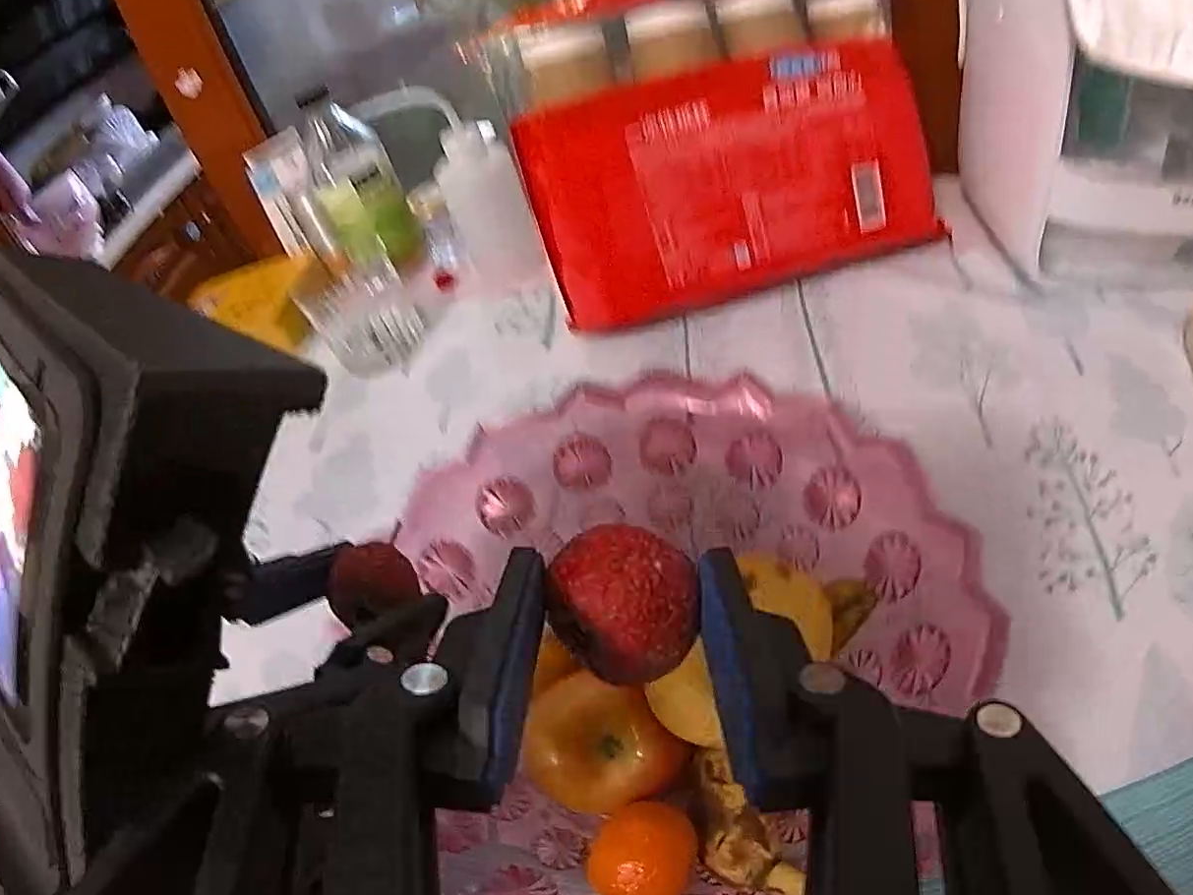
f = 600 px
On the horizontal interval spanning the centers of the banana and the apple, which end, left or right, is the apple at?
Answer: left
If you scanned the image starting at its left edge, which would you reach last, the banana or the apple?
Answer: the banana
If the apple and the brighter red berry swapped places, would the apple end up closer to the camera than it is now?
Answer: yes
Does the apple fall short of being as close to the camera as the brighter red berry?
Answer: yes
